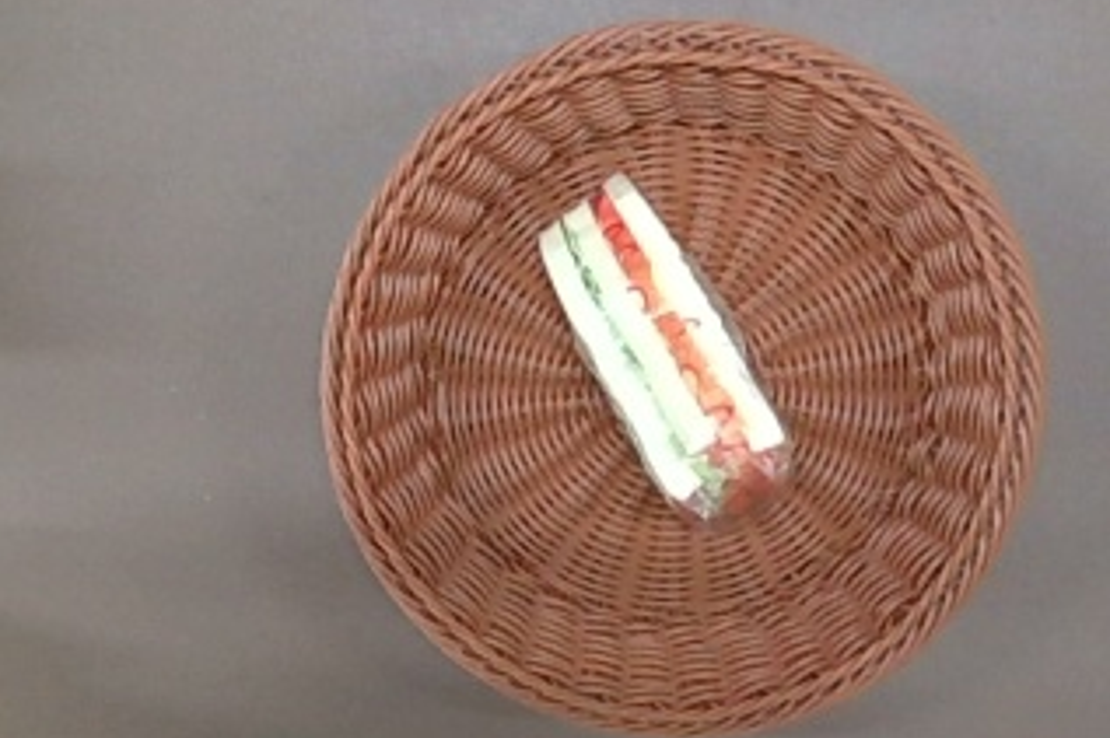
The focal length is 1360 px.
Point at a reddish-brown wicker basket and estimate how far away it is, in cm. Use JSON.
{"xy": [828, 211], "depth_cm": 57.6}
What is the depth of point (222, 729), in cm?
65.3
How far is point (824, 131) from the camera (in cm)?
55.1
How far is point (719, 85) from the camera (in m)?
0.543
